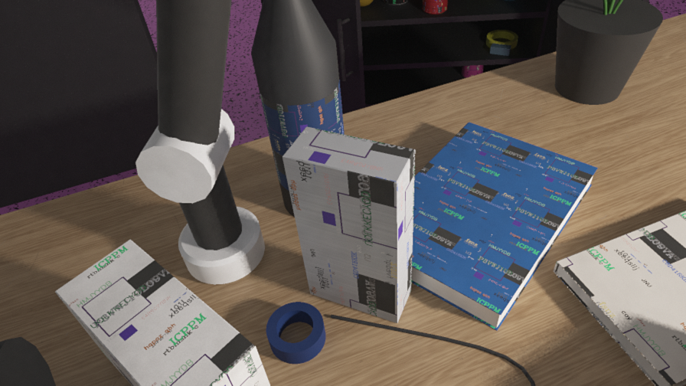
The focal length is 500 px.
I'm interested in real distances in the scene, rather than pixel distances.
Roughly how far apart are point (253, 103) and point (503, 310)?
1540 mm

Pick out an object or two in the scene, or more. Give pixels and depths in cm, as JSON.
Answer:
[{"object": "book", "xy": [490, 218], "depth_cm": 49.9}, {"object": "box", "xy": [354, 219], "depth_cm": 37.7}]

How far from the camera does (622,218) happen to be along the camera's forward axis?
519 millimetres

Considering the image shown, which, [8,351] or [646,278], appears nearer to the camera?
[8,351]

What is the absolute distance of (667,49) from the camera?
75.1 centimetres

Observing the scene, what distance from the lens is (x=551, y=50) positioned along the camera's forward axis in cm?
149.7

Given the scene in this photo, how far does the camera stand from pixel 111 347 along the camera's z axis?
34.0cm

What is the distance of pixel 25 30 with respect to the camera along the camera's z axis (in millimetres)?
1247

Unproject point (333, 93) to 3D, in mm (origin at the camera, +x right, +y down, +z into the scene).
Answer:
(-9, -91, 459)

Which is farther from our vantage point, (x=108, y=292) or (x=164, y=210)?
(x=164, y=210)

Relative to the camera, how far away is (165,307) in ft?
1.181

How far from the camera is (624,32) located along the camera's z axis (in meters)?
0.583

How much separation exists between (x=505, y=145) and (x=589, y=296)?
204 mm

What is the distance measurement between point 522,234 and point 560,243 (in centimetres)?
5.1

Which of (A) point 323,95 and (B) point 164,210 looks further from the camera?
(B) point 164,210

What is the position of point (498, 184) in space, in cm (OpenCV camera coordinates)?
(16.5, -0.9, 53.3)

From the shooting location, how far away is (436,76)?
1.840m

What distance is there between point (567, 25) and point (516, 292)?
35.5 centimetres
